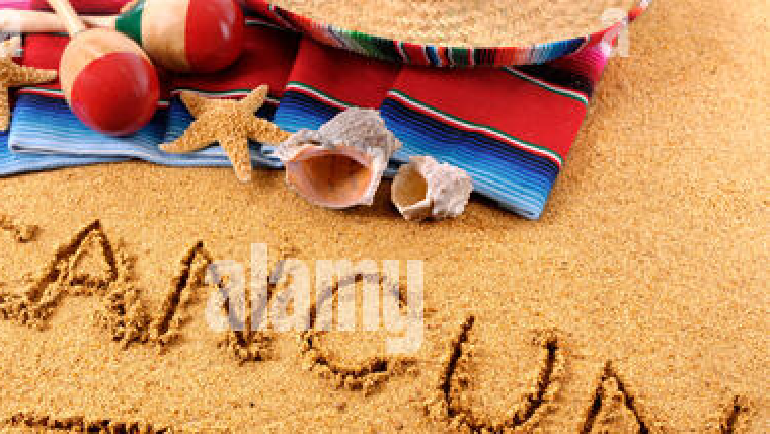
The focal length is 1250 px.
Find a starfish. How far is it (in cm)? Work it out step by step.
Location: (227, 128)
Opposite edges: (163, 145), (288, 134)
Apparent span = √((288 − 163)² + (145 − 134)²) = 125 px
Actual span ≈ 8.8 cm
Depth = focal length × actual span ÷ apparent span = 1250 × 8.8 ÷ 125 = 88.0 cm
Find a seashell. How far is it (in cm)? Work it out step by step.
Location: (339, 159)
Opposite edges: (286, 181), (394, 136)
Apparent span = √((394 − 286)² + (181 − 136)²) = 117 px
Actual span ≈ 7.8 cm
Depth = focal length × actual span ÷ apparent span = 1250 × 7.8 ÷ 117 = 83.3 cm
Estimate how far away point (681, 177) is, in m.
0.886
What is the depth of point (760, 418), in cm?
76.9
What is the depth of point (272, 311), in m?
0.813
